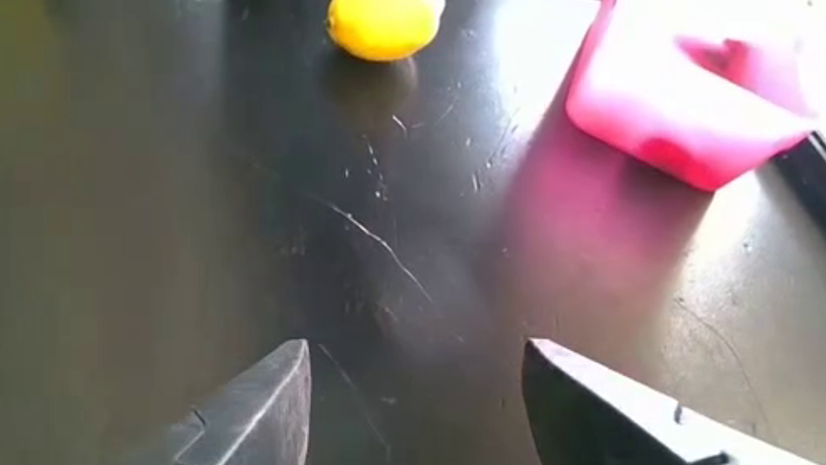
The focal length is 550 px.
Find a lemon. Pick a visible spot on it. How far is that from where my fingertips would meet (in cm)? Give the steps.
Where the fingertips would meet: pixel (428, 362), depth: about 10.9 cm
Lemon: pixel (386, 7), depth: about 28.8 cm
Forward = object depth - fingertip depth = 28.8 - 10.9 = 17.9 cm
Right of the fingertips: about -0.5 cm
Down from the fingertips: about -15.8 cm
Total distance = sqrt(forward^2 + right^2 + down^2) = sqrt(17.9^2 + (-0.5)^2 + (-15.8)^2) = 23.9 cm
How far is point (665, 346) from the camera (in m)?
0.26
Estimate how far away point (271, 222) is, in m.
0.24
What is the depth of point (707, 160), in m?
0.32
